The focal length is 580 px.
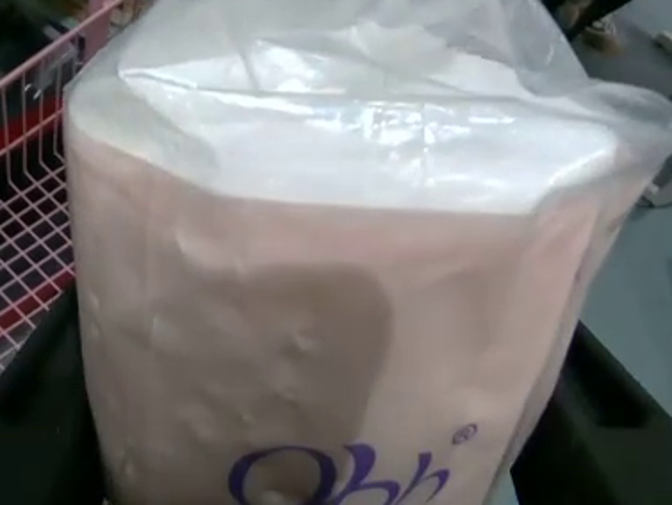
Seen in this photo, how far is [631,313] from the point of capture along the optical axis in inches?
59.42

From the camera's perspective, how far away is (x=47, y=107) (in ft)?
2.711

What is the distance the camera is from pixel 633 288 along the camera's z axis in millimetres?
1541

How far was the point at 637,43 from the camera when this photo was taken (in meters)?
2.122

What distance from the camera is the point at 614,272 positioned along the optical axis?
155.4 cm

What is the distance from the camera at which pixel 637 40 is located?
2132 mm

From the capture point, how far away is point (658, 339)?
4.912 ft
